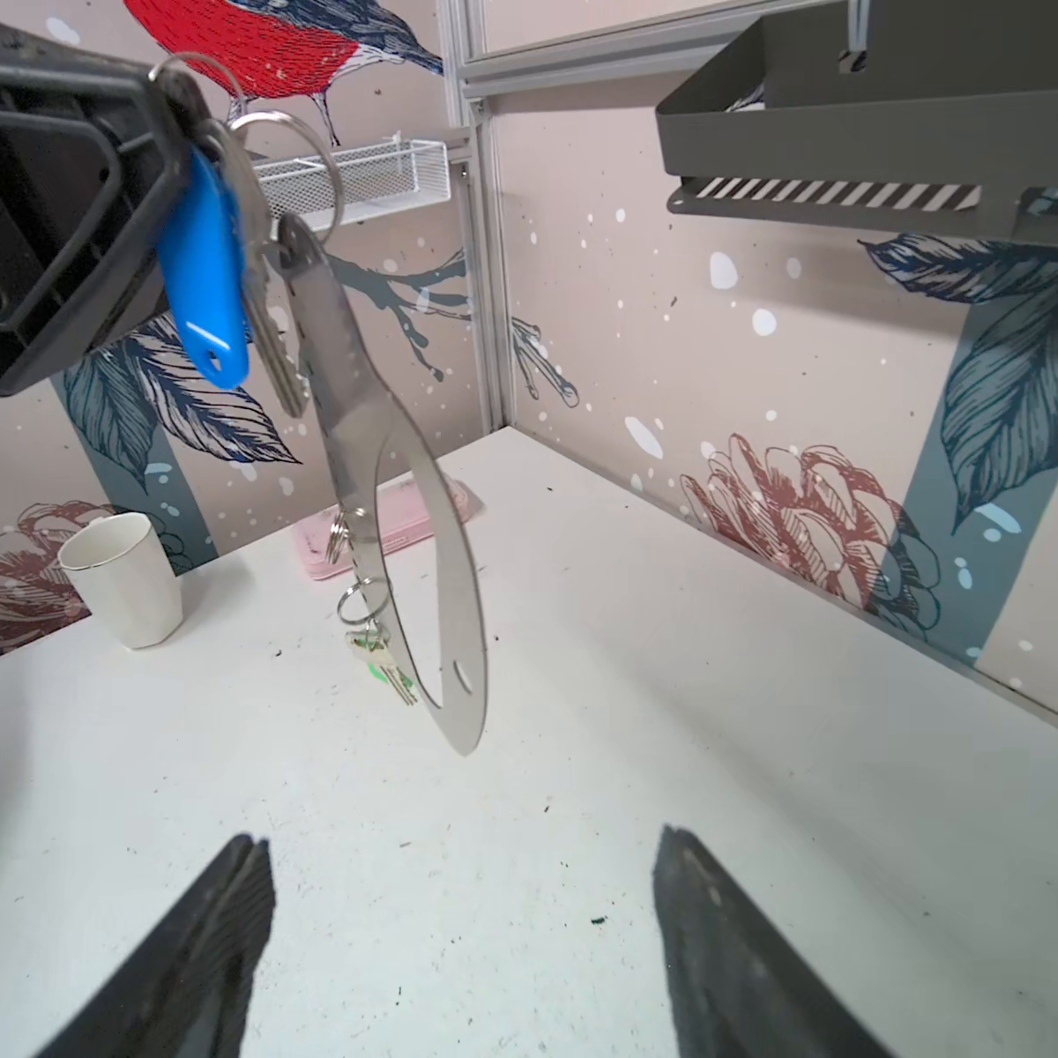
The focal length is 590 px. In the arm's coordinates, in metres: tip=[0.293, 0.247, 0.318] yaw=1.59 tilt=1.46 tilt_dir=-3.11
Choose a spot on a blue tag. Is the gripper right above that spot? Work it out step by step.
Blue tag: pixel (204, 274)
Where the gripper would land: below the image
Offset right in the image ≈ -0.045 m
Offset up in the image ≈ 0.072 m
Image right, in the arm's axes = (cos(yaw), sin(yaw)) = (cos(1.59), sin(1.59)) = (-0.019, 1.000)
Image up, in the arm's axes = (-sin(yaw), cos(yaw)) = (-1.000, -0.019)
Move = offset right × image right + offset up × image up = -0.045 × (-0.019, 1.000) + 0.072 × (-1.000, -0.019) = (-0.071, -0.046) m
Goal = tip + move = (0.293, 0.247) + (-0.071, -0.046) = (0.222, 0.201) m
Distance to move = √((-0.071)² + (-0.046)²) = 0.085 m
Lined up (within 0.02 m)? 0.085 ≥ 0.02, so no
